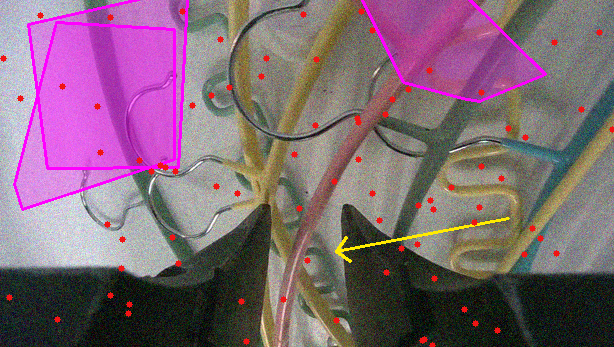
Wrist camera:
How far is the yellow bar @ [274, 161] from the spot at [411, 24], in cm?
8.4
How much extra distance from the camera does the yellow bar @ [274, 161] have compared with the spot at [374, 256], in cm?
6.1
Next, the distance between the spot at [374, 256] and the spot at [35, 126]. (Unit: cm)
30.9
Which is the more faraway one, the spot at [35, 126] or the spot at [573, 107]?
spot at [35, 126]
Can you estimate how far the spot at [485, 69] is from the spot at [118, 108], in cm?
22.3
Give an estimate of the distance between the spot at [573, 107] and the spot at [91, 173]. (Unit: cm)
31.2
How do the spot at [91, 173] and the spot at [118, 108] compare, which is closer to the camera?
spot at [118, 108]
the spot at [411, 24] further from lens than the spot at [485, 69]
Yes.
